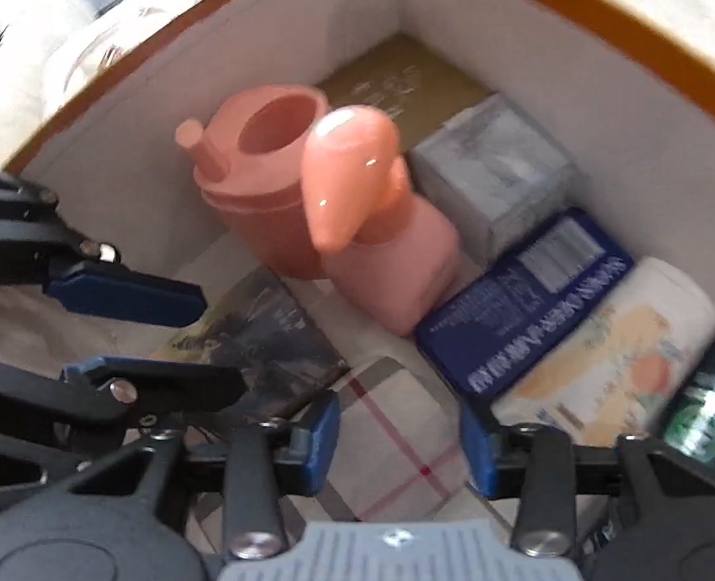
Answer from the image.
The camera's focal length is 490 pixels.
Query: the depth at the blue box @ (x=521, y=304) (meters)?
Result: 0.180 meters.
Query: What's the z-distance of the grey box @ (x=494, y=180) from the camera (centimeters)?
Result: 17.0 centimeters.
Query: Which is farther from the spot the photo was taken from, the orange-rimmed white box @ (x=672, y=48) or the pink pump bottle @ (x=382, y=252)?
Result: The pink pump bottle.
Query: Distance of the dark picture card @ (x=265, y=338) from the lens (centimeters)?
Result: 19.0 centimeters.
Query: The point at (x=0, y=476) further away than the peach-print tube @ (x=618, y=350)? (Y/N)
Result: N.
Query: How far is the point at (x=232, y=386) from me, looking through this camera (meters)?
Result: 0.146 meters.
